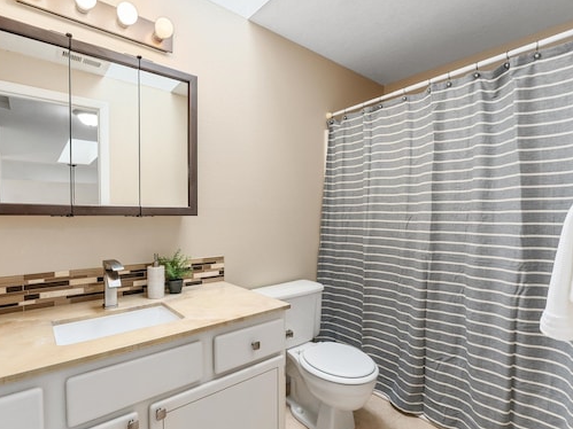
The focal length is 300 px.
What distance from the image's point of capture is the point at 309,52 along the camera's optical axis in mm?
2230

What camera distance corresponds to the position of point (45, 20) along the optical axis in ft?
3.93

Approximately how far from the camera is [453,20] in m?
1.89

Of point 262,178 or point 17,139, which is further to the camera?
point 262,178

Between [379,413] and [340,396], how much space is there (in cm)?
56

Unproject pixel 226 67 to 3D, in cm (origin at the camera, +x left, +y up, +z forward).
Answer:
(36, 87, 178)

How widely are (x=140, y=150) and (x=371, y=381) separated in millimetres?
1623

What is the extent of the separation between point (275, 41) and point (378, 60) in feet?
2.75

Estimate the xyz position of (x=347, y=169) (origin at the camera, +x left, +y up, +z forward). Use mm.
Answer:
(-432, 328, 2266)

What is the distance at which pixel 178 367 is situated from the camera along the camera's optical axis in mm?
1007

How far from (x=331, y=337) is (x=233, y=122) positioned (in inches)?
67.5

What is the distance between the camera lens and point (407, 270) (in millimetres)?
1910

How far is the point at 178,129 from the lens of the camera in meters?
1.54

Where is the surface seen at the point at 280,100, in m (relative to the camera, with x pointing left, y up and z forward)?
(0.05, 0.77, 2.07)

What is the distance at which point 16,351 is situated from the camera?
817 millimetres

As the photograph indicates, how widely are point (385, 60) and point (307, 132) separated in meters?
0.82

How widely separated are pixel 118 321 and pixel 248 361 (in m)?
0.58

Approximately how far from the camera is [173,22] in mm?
1569

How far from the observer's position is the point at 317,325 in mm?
2025

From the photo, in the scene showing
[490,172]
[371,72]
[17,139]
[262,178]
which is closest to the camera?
[17,139]

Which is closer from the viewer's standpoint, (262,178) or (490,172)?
(490,172)

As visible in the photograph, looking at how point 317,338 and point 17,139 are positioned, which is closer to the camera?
point 17,139

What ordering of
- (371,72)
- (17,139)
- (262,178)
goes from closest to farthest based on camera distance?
(17,139), (262,178), (371,72)
